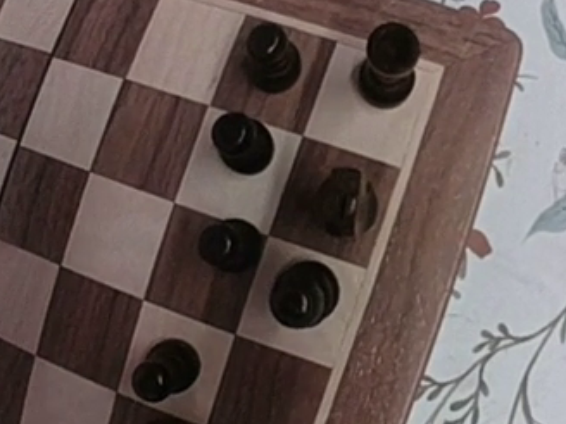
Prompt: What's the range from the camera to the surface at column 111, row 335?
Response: Seen from the camera, the surface at column 111, row 335 lies at a depth of 17.3 centimeters.

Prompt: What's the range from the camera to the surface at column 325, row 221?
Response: Seen from the camera, the surface at column 325, row 221 lies at a depth of 16.6 centimeters.

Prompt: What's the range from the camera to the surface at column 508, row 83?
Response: Seen from the camera, the surface at column 508, row 83 lies at a depth of 16.5 centimeters.

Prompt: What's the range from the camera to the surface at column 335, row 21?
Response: Seen from the camera, the surface at column 335, row 21 lies at a depth of 17.1 centimeters.

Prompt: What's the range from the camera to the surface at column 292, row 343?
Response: Seen from the camera, the surface at column 292, row 343 lies at a depth of 16.7 centimeters.

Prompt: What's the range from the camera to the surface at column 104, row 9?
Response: Seen from the camera, the surface at column 104, row 9 lies at a depth of 18.0 centimeters.

